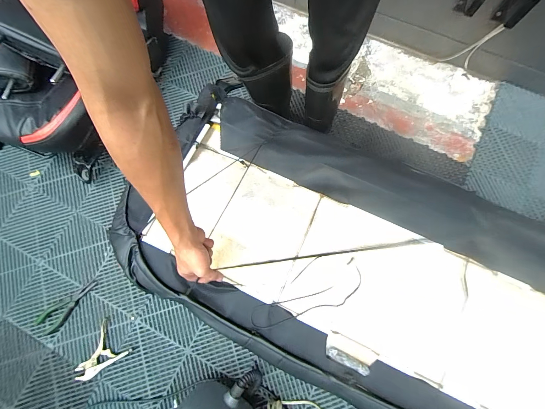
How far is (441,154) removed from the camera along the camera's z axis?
0.93m

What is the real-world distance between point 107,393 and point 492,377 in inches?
39.46

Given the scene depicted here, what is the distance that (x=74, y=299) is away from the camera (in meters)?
0.80

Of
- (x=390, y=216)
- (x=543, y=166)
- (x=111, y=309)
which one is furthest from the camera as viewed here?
(x=543, y=166)

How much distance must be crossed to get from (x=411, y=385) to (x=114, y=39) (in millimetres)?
752

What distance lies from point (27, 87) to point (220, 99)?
515 mm

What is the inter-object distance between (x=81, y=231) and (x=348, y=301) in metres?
0.89

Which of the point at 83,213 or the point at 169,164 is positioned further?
the point at 83,213

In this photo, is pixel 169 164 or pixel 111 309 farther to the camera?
pixel 111 309

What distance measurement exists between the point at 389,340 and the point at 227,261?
0.40 m

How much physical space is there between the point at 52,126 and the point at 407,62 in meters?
1.24

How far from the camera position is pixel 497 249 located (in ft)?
2.07

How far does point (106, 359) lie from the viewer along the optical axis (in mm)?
762

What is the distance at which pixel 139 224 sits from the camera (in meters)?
0.62

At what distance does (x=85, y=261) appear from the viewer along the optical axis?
0.84 m

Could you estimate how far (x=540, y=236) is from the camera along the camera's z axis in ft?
2.09

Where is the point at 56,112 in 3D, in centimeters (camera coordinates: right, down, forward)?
(-58.9, -25.0, 69.0)

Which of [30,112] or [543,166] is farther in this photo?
[543,166]

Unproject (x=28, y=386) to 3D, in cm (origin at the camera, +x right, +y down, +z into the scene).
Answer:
(-72.7, 54.3, 75.2)

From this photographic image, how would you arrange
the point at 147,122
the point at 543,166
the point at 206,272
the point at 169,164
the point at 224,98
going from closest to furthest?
the point at 147,122
the point at 169,164
the point at 206,272
the point at 224,98
the point at 543,166

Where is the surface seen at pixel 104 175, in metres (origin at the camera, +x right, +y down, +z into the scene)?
(-0.606, -0.103, 0.911)

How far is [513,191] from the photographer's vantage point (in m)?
0.89

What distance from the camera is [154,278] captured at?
572mm
